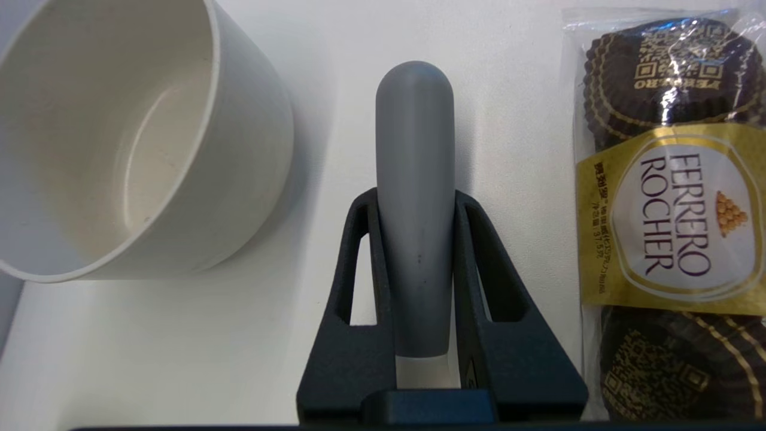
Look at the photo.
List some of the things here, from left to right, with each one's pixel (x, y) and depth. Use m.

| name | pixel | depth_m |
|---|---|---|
| white cup | [139, 139] | 0.193 |
| Ferrero Rocher chocolate pack | [671, 196] | 0.089 |

